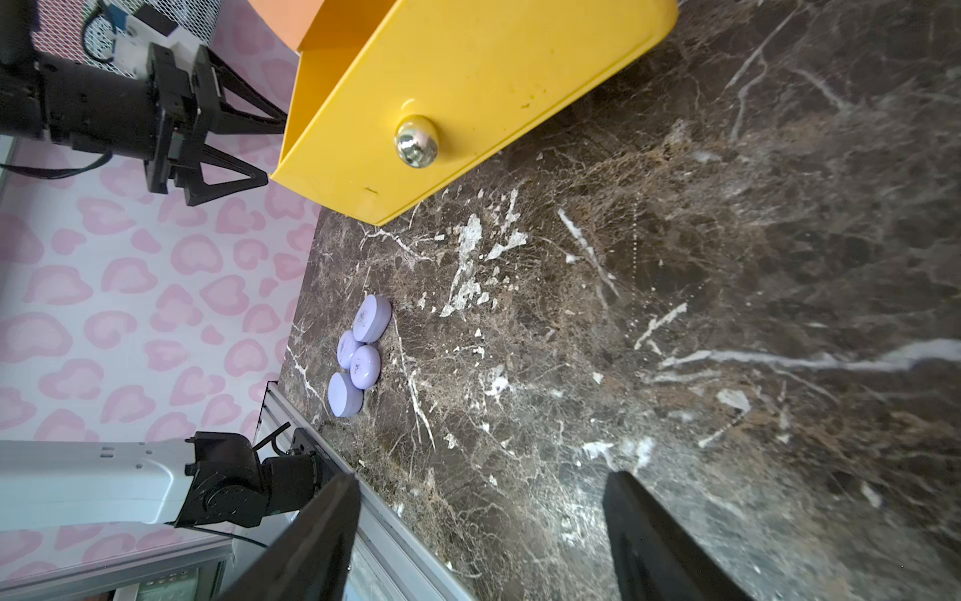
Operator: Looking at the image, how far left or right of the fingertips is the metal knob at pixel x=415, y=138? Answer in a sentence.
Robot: The side-to-side move that centers the gripper on the metal knob at pixel x=415, y=138 is 3.0 centimeters left.
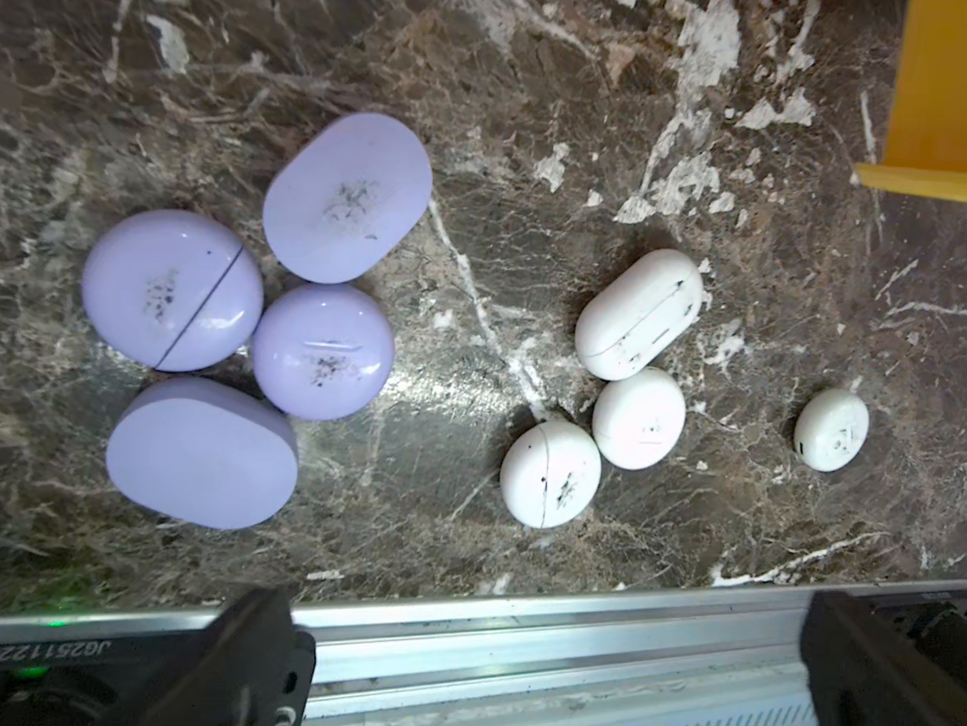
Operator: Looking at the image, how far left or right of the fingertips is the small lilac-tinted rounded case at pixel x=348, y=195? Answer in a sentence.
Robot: The side-to-side move that centers the gripper on the small lilac-tinted rounded case at pixel x=348, y=195 is 6.4 centimeters left.
